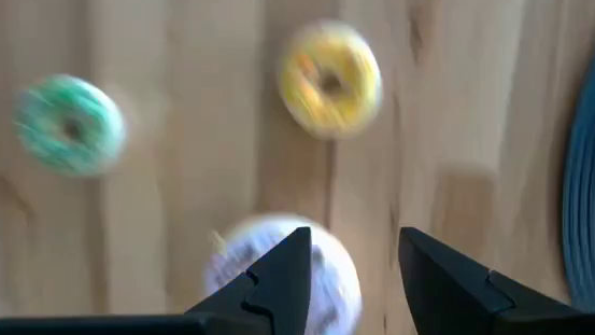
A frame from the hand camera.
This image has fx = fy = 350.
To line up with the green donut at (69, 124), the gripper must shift left.
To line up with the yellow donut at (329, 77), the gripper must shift left.
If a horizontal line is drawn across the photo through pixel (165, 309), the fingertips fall above it.
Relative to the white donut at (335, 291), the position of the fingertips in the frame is higher.
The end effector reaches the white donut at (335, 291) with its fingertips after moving 7 millimeters left, 57 millimeters down and 48 millimeters forward.
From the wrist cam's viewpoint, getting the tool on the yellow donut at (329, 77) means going up.
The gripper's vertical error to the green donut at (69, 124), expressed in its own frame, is 21 millimeters up.
